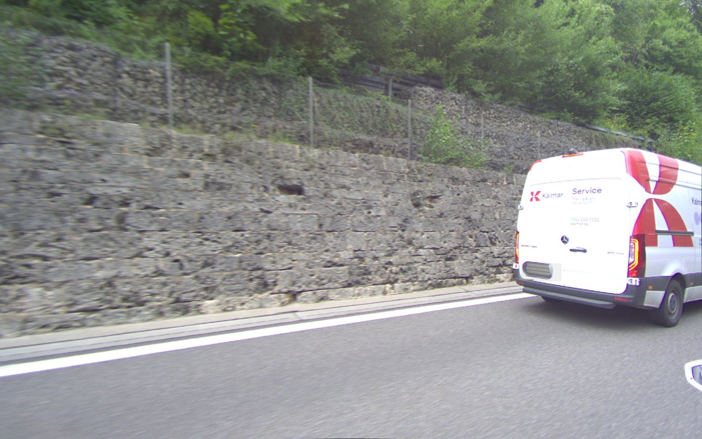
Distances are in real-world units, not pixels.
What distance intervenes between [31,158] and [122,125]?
1182 mm

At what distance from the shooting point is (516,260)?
16.6 ft

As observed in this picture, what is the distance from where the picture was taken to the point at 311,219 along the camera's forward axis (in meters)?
6.55

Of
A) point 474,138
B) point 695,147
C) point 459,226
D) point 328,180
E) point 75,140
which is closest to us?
point 75,140

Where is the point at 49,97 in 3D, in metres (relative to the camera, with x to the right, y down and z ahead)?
(-4.62, -1.82, 5.48)

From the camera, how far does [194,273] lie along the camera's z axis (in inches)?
213

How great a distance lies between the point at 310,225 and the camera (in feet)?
21.5

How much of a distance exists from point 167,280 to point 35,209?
1808mm

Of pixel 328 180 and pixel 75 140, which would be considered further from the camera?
pixel 328 180

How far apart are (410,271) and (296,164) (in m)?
3.10

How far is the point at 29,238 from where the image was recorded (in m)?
4.53

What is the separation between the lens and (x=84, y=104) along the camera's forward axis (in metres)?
5.75

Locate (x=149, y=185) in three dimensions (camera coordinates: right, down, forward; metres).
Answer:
(-3.07, -0.53, 5.41)

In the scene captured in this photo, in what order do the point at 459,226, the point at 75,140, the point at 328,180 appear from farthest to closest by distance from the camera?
the point at 459,226 → the point at 328,180 → the point at 75,140

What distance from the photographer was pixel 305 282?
20.6 feet

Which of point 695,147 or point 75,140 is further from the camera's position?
point 695,147

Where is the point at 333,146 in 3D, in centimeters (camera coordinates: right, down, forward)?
(-42, -148, 730)

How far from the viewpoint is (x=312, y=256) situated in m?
6.42

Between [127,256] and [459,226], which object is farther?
[459,226]

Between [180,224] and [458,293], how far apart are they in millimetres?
5190

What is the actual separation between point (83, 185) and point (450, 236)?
6848mm

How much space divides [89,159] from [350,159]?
432cm

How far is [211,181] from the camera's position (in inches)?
230
